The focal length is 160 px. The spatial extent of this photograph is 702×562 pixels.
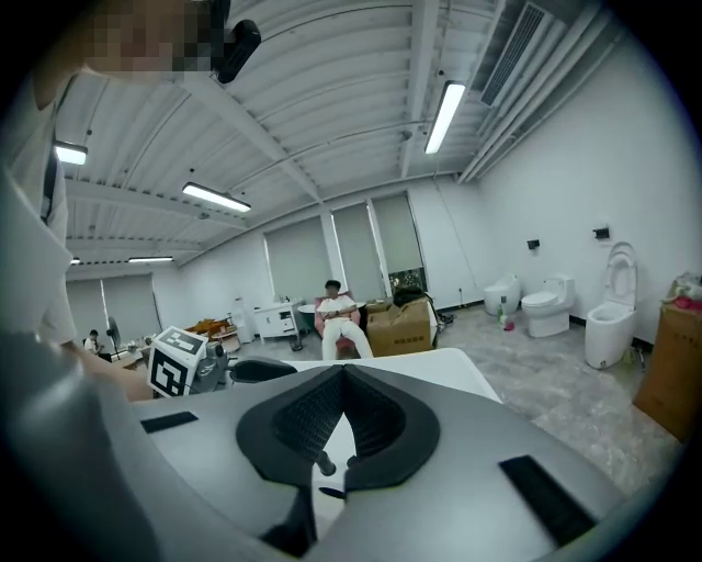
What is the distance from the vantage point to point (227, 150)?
4.505 feet

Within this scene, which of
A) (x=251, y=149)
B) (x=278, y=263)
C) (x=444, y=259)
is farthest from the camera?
(x=278, y=263)

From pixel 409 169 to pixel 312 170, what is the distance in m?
1.732

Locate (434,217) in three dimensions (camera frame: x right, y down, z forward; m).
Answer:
(1.605, -1.214, 2.836)

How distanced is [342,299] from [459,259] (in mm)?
2305

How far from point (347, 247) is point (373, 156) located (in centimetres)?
172.4

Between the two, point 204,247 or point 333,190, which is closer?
point 333,190

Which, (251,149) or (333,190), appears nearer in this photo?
(251,149)

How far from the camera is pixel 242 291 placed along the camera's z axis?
3.652 metres

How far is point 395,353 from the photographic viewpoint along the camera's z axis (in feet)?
6.115

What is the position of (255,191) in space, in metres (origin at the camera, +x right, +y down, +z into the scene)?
(-1.634, -1.551, 2.415)

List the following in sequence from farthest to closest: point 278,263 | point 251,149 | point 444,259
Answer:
point 278,263, point 444,259, point 251,149

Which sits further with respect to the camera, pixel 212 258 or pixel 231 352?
pixel 212 258

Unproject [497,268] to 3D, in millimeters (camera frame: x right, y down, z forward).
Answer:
(2902, -266, 2638)

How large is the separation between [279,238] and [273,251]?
1.074ft

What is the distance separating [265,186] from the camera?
2369 millimetres

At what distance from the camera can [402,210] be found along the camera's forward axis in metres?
3.042

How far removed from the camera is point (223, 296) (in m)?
3.787

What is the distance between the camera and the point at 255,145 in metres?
1.469

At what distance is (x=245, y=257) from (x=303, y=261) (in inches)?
60.67

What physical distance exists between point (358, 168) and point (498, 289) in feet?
9.710

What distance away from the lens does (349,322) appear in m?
2.005

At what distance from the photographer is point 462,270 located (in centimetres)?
280.8
